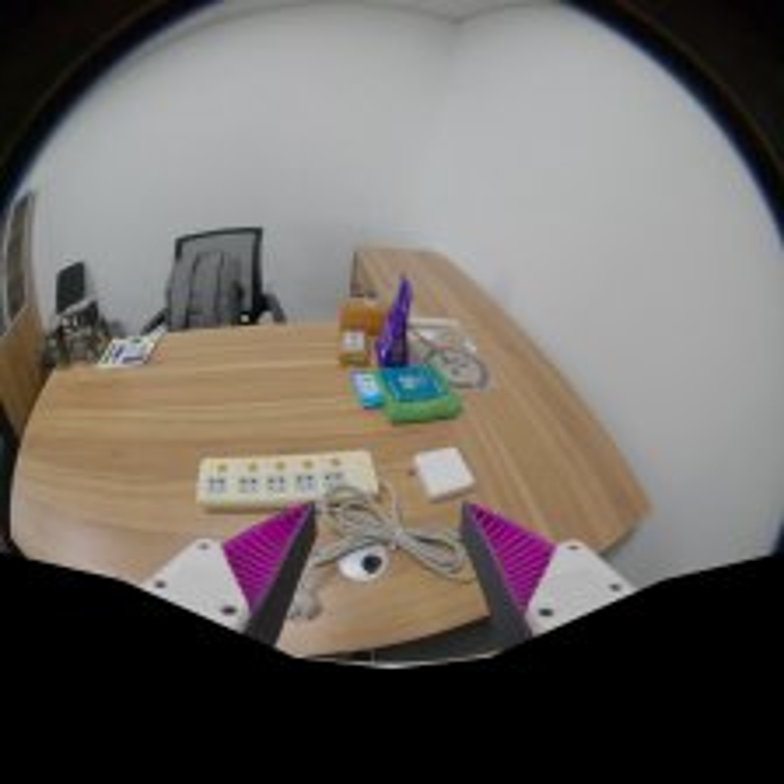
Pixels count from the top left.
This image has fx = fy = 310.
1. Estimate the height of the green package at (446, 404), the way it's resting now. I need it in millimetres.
28 millimetres
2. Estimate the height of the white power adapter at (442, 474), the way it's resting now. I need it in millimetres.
26 millimetres
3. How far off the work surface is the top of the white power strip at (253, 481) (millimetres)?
35 millimetres
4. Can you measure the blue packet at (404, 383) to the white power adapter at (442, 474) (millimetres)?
211 millimetres
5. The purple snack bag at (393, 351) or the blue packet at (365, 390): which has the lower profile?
the blue packet
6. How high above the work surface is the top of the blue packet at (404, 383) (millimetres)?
33 millimetres
